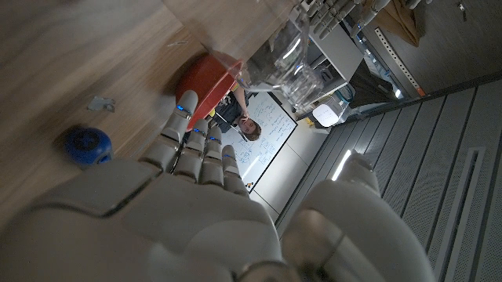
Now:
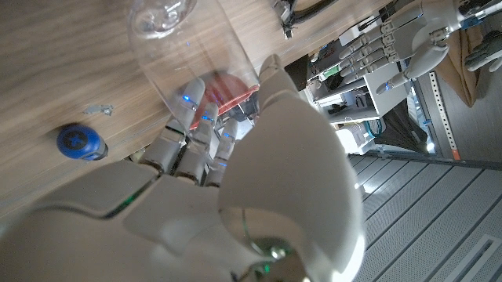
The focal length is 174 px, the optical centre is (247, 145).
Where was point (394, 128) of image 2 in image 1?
[362, 88]
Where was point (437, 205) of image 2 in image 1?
[422, 140]
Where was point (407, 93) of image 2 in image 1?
[363, 54]
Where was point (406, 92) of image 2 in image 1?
[361, 53]
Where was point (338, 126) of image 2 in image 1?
[314, 104]
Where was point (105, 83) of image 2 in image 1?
[108, 58]
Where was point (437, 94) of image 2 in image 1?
[387, 45]
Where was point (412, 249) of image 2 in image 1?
[417, 186]
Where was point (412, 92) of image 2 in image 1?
[367, 51]
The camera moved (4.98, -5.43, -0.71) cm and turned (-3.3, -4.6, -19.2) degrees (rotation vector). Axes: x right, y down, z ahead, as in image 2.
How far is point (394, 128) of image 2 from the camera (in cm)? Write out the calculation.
Match in image 1: (362, 88)
Lens distortion: small
With the camera's turn undone = (362, 88) rotated by (3.3, 4.6, 19.2) degrees = (400, 120)
Shift in y = 120 - 128 = -8 px, too small to triangulate
Depth ~ 214.5 cm
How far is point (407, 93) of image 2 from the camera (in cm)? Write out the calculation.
Match in image 1: (363, 54)
Lens distortion: small, but non-square pixels can throw off triangulation
Depth ~ 185.4 cm
